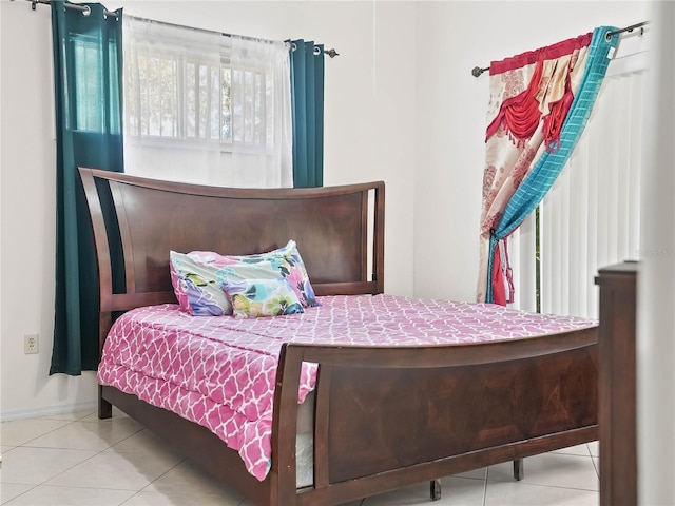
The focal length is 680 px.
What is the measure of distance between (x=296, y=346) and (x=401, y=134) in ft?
10.3

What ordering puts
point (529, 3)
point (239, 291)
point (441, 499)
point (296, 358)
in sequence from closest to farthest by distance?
point (296, 358) < point (441, 499) < point (239, 291) < point (529, 3)

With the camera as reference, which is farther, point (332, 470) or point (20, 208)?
point (20, 208)

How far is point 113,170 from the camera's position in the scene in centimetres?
355

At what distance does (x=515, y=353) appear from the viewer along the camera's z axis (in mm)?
2201

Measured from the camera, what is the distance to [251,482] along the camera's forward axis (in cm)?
200

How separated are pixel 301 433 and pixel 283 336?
57 centimetres

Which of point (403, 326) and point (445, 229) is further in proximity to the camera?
point (445, 229)

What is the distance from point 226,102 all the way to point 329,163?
850mm

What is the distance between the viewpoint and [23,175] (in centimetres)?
340

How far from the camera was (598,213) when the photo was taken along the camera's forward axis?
3447 mm

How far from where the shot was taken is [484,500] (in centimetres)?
233

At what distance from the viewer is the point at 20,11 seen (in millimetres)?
3371

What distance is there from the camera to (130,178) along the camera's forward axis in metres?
3.49

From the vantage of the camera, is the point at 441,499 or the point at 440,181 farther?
the point at 440,181

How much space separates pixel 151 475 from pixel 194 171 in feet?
6.02

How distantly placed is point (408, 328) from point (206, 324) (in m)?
0.85

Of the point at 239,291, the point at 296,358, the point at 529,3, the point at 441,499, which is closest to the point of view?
the point at 296,358

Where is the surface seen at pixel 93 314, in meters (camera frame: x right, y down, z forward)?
(-1.26, 0.32, 3.53)

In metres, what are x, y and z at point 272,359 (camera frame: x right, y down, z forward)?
(-0.19, 0.32, 2.05)

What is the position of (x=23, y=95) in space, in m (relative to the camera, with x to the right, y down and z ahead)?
(-1.55, -0.78, 3.39)

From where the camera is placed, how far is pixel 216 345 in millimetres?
2363

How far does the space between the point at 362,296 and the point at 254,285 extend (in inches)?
38.9
